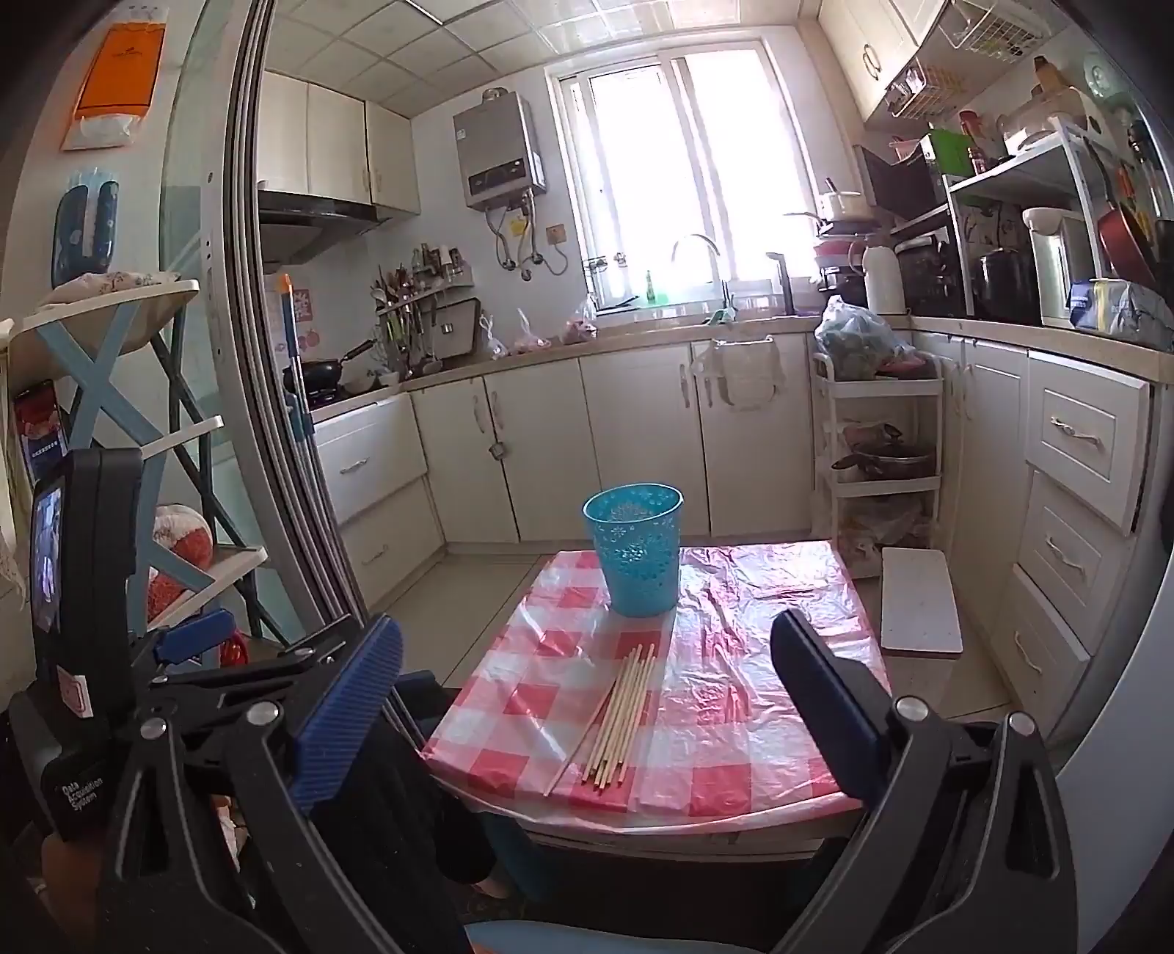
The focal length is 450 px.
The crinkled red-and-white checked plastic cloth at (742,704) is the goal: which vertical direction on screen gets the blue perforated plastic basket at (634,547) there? Down.
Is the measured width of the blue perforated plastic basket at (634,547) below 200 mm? Yes.
